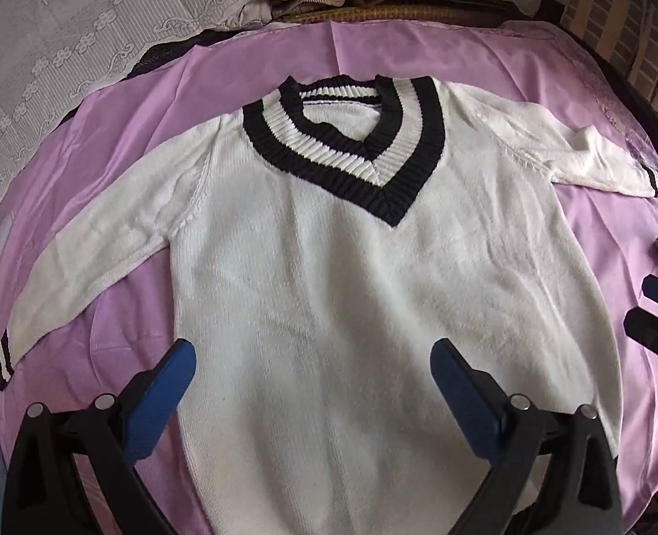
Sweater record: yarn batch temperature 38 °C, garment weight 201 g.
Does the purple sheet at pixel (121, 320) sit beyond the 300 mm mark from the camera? No
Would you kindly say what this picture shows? A pale knit sweater with dark bands is spread out on a shiny purple cloth, with gripper fingers in the foreground.
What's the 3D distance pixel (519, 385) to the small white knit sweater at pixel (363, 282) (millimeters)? Around 127 mm.
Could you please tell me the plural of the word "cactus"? Cacti or cactuses.
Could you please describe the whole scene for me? A white long-sleeved sweater with a black-striped V-neck lies spread out on a satiny pinkish-purple cloth. Black gripper jaws with blue pads reach in from the bottom, and more dark gripper parts show at the right edge. A pale patterned, lace-like fabric is visible in the upper left corner.
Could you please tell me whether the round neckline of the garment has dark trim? It's a V-neck, with dark trim.
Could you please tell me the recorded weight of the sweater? The sweater's recorded weight is 201 g.
